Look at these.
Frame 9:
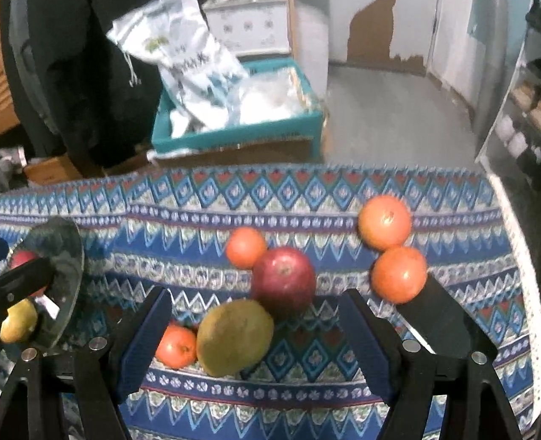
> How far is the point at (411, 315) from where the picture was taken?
25.5 centimeters
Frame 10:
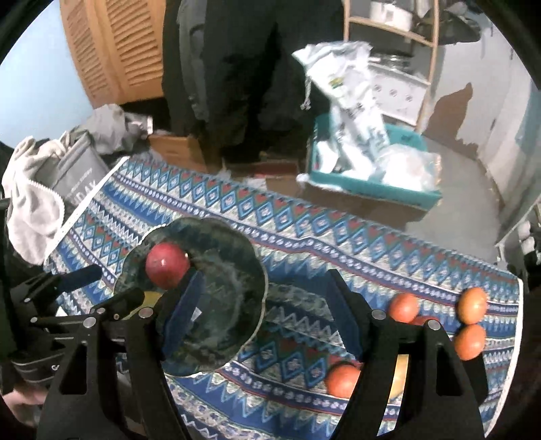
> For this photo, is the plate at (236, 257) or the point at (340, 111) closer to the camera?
the plate at (236, 257)
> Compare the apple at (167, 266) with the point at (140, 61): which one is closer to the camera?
the apple at (167, 266)
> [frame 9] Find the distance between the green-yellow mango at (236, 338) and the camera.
20.6 centimeters
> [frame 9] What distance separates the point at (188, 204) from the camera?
34.6 centimeters
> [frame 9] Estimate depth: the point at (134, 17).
35.4 centimeters
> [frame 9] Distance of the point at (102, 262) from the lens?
31.3 centimeters
